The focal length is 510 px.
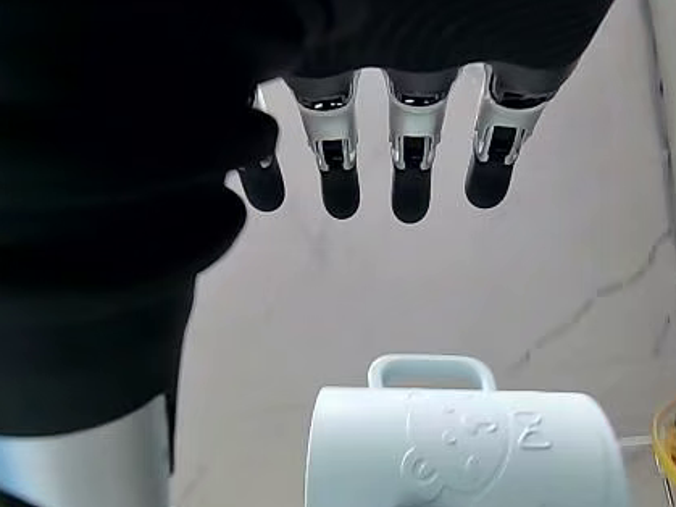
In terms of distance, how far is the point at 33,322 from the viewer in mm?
64

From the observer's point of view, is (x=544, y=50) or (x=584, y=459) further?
(x=584, y=459)

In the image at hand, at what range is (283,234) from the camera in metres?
0.88

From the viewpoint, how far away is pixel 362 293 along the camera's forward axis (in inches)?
36.19

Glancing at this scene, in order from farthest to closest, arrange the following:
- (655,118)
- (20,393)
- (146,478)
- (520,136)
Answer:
1. (655,118)
2. (520,136)
3. (146,478)
4. (20,393)

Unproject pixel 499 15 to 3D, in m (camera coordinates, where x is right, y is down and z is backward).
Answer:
(0.024, -0.035, -0.076)

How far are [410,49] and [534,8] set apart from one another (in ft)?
0.07

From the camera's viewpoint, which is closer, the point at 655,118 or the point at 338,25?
the point at 338,25

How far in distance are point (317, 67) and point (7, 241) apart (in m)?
0.06

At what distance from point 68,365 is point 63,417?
12mm

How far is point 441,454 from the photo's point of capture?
19.9 cm

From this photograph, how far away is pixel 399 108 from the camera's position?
0.524ft

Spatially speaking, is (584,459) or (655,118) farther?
(655,118)

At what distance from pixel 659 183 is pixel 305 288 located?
59.7 centimetres

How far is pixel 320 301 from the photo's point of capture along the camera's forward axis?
3.061ft

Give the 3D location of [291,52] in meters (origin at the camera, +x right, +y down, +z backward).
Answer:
(-0.006, -0.027, -0.070)

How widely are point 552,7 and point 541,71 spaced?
2.9cm

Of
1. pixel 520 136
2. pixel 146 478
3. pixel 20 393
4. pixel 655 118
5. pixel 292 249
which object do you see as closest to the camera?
pixel 20 393

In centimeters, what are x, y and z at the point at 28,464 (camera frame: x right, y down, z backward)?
(-5.0, 3.4, -8.4)

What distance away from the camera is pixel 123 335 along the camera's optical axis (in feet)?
0.23

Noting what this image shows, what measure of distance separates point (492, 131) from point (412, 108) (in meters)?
0.03

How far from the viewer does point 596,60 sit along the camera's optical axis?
0.70 meters

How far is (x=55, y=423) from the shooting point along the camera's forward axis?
0.255 feet
